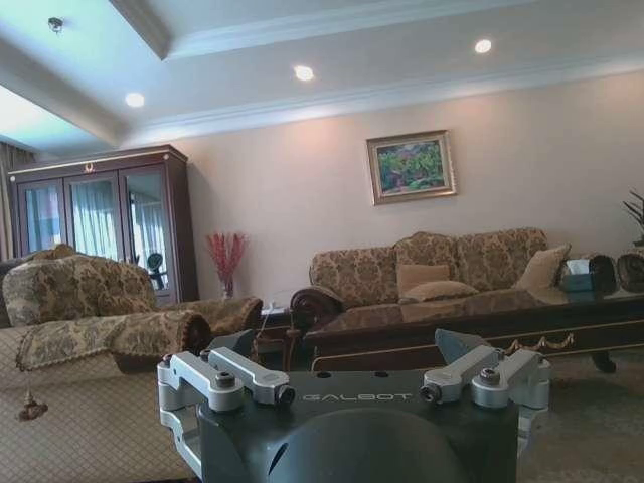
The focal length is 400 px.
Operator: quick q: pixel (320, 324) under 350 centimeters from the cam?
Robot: Yes
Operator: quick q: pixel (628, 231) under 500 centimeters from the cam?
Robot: Yes
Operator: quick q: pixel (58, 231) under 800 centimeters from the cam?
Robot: Yes
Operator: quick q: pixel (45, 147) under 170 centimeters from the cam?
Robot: No
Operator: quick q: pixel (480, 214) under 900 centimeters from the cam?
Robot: Yes
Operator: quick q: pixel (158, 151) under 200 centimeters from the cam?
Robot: No
